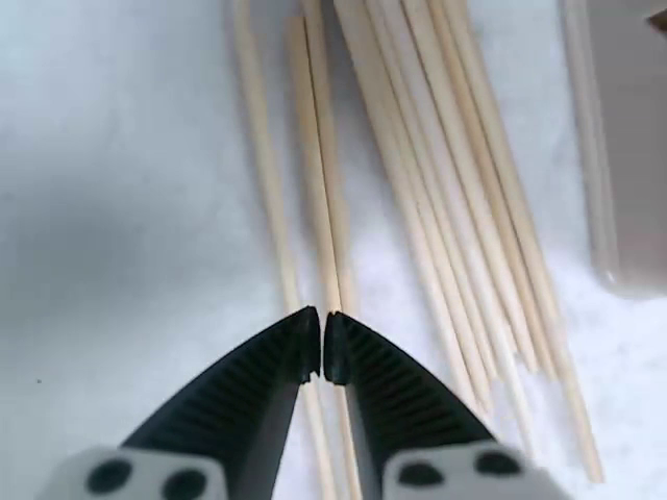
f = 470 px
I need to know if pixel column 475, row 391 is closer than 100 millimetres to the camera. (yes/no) no
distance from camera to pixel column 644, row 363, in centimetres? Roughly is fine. 18 centimetres
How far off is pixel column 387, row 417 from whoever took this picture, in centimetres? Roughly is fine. 9 centimetres
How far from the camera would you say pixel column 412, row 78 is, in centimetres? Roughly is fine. 15 centimetres
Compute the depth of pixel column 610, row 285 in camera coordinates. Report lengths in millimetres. 168 millimetres
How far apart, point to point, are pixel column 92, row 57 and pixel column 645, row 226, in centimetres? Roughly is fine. 19 centimetres
